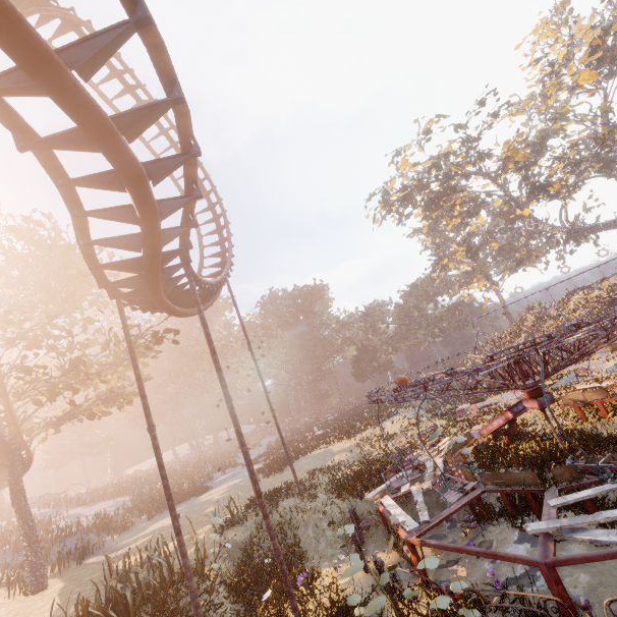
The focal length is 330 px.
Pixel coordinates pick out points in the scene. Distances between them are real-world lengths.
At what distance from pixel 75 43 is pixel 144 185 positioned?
1.71m

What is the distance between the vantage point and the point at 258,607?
8.90 metres

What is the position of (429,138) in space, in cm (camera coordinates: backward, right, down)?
(-3278, 1204, -1688)

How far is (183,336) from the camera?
215 ft

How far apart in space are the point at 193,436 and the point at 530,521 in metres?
60.3

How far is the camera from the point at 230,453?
48318 mm

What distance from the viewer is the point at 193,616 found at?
8.49m

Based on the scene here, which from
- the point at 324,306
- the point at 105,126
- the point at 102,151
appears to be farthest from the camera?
the point at 324,306

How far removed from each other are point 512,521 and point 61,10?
22973 millimetres

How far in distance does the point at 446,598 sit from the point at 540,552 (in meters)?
1.98

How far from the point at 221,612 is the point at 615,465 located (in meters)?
10.1

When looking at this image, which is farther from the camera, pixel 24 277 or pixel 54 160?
pixel 24 277

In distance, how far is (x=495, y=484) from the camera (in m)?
8.45

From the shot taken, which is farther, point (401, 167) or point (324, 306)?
point (324, 306)

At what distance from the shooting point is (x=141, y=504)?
2795 centimetres

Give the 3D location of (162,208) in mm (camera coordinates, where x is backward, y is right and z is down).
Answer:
(-6223, -2759, -1888)

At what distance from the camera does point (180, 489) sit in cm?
2921

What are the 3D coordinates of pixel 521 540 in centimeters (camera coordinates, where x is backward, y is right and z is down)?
(-734, 491, 534)

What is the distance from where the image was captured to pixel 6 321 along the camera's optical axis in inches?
513

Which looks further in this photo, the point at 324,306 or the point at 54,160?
the point at 324,306

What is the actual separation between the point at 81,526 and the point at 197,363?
127 feet

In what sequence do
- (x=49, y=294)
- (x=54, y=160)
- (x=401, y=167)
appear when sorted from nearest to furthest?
(x=54, y=160), (x=49, y=294), (x=401, y=167)

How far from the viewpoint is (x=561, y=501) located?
22.0 feet
